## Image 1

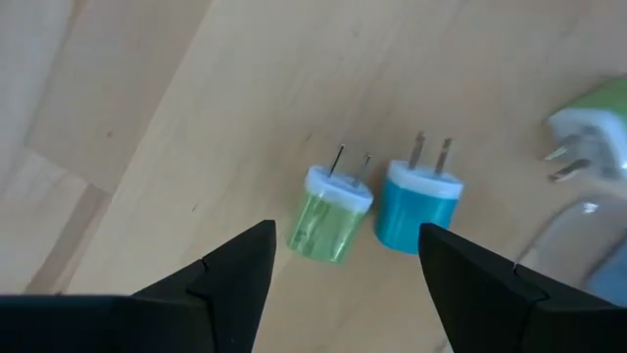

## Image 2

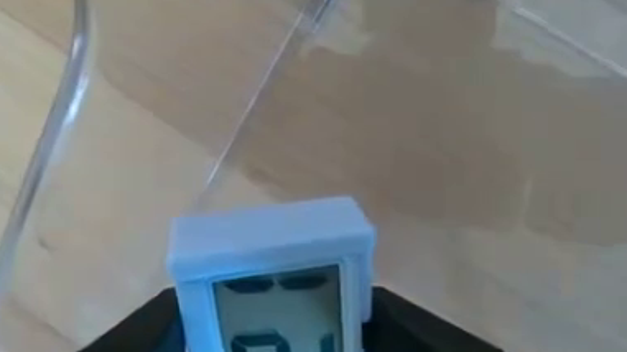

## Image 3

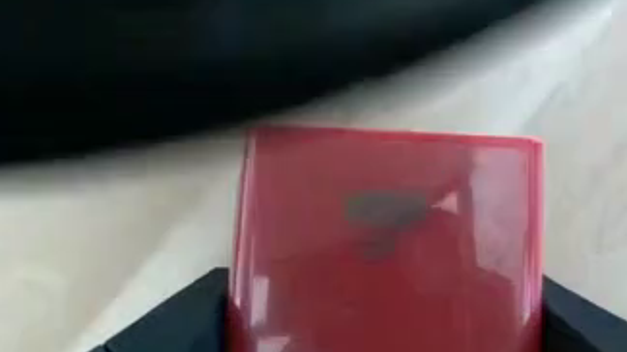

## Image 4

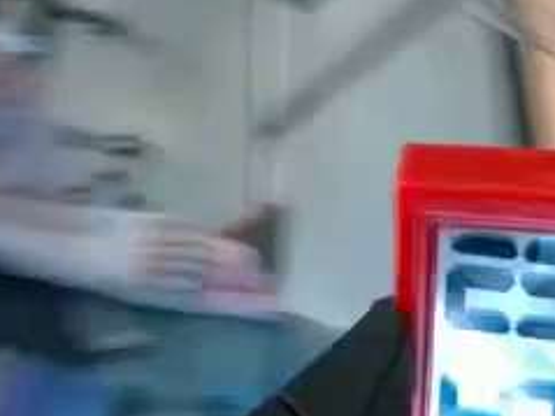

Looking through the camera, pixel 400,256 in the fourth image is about 4 inches away.
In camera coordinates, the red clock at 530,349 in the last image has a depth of 4 inches.
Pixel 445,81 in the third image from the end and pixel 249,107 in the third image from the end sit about 2 inches from each other.
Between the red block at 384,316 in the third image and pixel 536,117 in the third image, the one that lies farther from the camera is pixel 536,117 in the third image.
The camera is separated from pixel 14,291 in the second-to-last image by 5 inches.
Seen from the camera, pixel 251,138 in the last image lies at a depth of 104 inches.
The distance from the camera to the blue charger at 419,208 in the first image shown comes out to 5 inches.
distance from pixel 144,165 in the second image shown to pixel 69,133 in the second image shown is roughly 1 inch
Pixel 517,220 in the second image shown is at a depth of 6 inches.
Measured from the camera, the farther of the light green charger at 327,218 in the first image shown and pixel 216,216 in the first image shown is pixel 216,216 in the first image shown.
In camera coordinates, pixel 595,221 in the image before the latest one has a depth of 5 inches.
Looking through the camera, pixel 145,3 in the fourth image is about 152 inches away.
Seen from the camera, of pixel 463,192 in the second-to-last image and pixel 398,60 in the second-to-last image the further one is pixel 398,60 in the second-to-last image.
